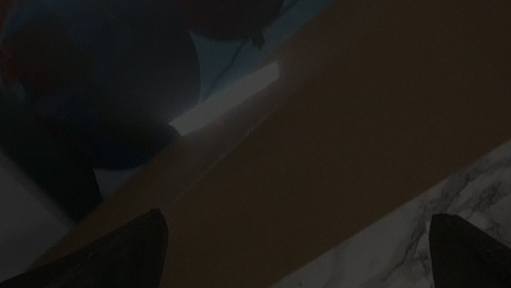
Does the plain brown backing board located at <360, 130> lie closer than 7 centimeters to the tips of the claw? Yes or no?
no

